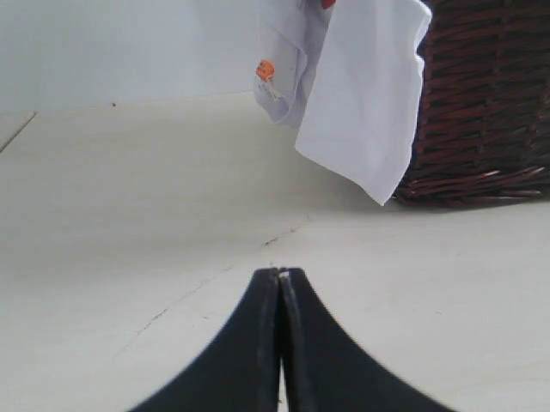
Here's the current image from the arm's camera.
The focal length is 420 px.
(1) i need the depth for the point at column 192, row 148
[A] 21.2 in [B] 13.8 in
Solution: A
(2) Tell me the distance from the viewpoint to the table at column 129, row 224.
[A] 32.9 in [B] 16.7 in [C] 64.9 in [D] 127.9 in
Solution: B
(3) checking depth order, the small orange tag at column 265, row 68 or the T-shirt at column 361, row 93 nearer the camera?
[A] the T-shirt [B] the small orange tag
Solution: A
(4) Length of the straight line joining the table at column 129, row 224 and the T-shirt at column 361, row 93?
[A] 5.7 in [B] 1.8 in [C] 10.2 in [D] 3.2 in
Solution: C
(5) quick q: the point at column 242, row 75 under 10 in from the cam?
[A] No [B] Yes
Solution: A
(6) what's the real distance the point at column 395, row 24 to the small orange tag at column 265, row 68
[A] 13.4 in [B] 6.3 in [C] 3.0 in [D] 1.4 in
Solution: B
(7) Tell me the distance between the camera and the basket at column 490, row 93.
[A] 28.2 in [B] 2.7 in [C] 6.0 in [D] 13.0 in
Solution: D
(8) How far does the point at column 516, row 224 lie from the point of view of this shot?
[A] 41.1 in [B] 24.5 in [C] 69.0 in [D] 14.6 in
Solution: D
